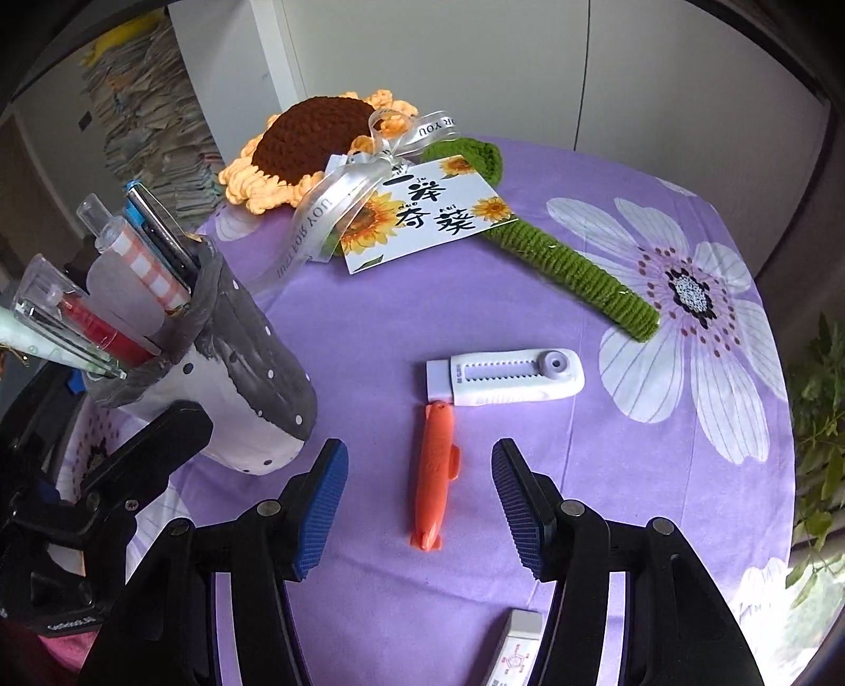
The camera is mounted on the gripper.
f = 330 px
Q1. Estimate the distance from the camera to the white slider eraser @ (507, 378). I need it in millimeters. Leave out the unit.
A1. 147

Q2. I'm about to grab the white slider eraser @ (507, 378). How wide is it (millimeters)? Leave out the unit.
A2. 25

Q3. camera to the small orange plastic fish-shaped cutter @ (433, 475) distance pls
I need it in millimeters. Leave out the unit.
A3. 130

